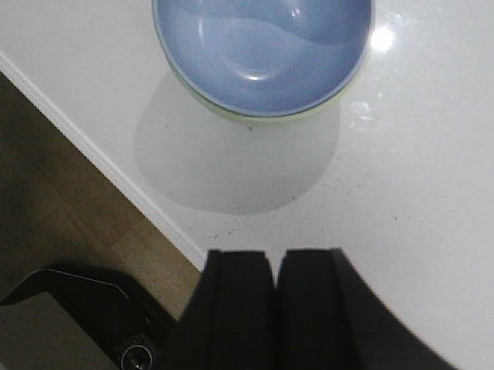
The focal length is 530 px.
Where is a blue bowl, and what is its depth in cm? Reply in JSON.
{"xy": [263, 3], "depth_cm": 38.1}
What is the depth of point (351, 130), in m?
0.379
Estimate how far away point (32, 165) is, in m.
1.101
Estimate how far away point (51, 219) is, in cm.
106.2
